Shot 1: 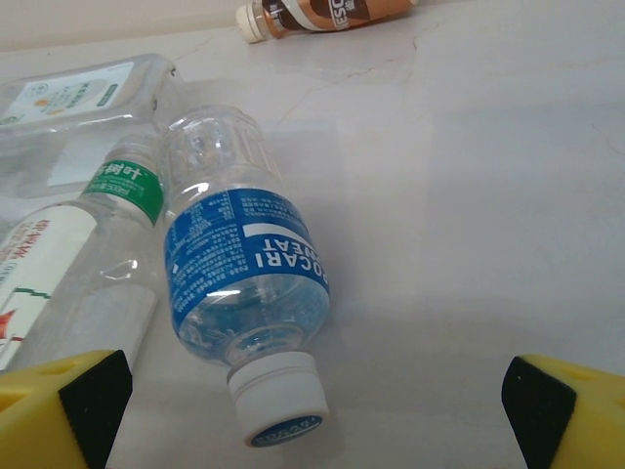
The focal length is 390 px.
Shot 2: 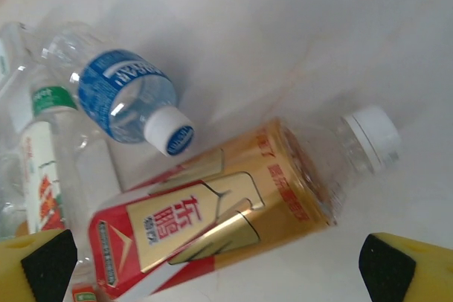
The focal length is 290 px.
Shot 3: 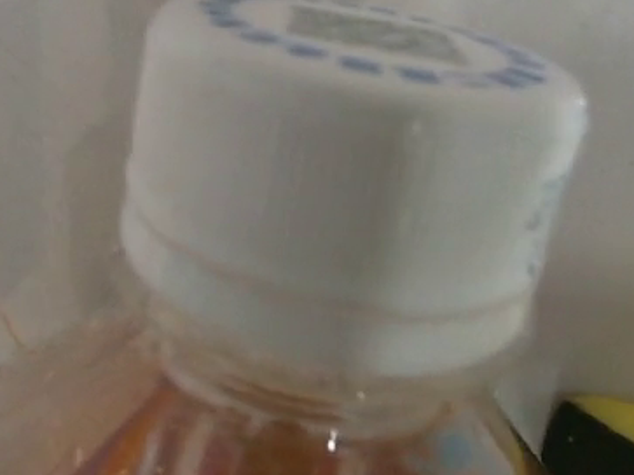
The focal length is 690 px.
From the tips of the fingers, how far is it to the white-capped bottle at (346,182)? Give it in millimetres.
42 millimeters
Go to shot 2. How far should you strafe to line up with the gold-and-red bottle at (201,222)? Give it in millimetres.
Left 8 millimeters
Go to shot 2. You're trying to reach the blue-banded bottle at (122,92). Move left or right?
Left
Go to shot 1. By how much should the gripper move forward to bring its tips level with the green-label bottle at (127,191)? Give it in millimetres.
119 millimeters
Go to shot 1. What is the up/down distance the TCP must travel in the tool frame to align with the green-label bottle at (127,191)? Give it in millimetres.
Up 3 millimeters
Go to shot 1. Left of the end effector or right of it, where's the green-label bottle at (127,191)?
Left
